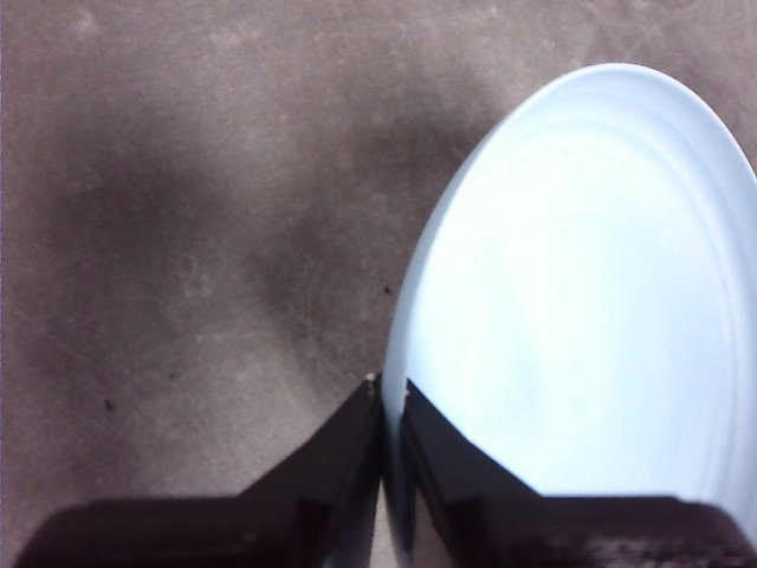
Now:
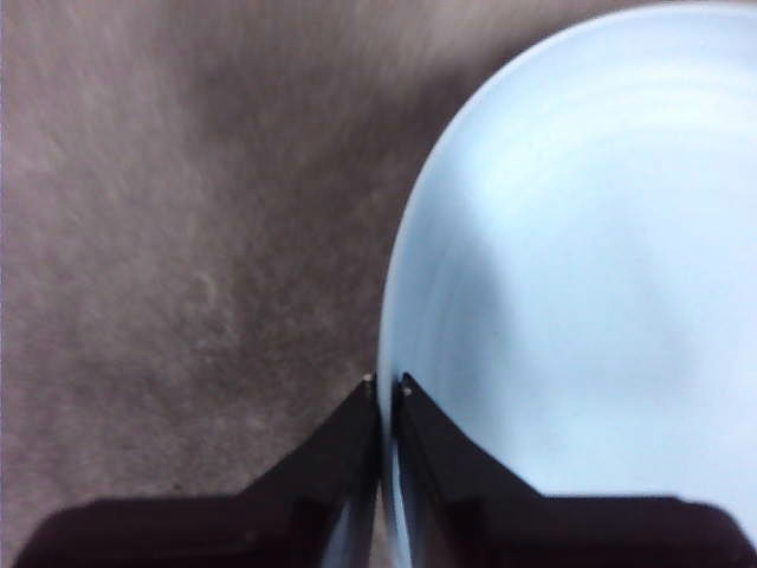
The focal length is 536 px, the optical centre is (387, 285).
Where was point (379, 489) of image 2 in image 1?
on the gripper
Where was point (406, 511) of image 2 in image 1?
on the gripper
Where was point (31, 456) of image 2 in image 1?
[55, 363]
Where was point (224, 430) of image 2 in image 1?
[191, 347]
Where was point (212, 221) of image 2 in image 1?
[185, 224]
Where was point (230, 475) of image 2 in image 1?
[194, 374]
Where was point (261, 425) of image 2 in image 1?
[215, 345]
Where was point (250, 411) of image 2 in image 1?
[208, 336]
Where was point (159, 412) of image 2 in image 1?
[148, 336]
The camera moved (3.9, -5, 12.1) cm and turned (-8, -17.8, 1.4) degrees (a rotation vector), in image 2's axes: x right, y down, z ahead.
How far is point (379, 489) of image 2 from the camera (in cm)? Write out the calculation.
In image 1: it moves with the camera, so can't triangulate
Depth by eye ≈ 11.9 cm
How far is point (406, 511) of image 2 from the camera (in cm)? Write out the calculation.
In image 1: it moves with the camera, so can't triangulate
Depth by eye ≈ 10.8 cm
